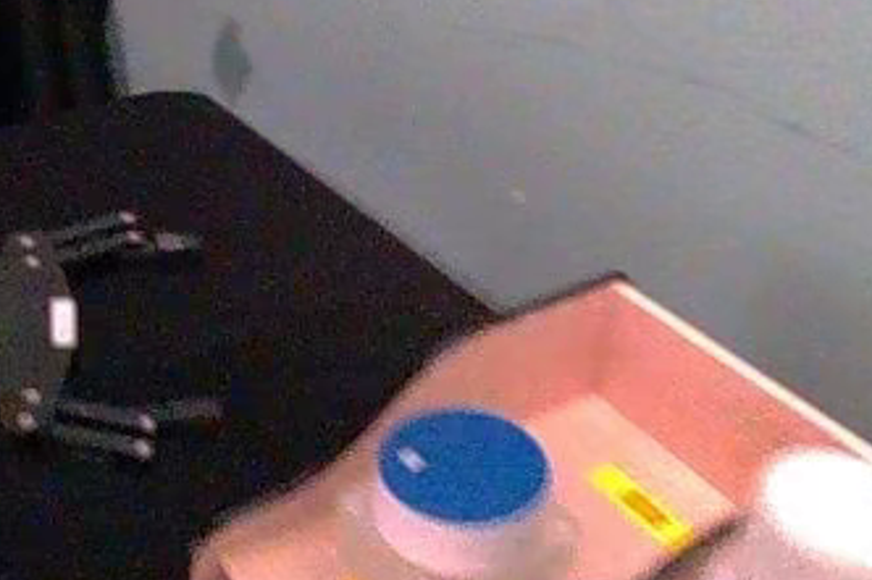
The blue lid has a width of 5.0 centimetres.
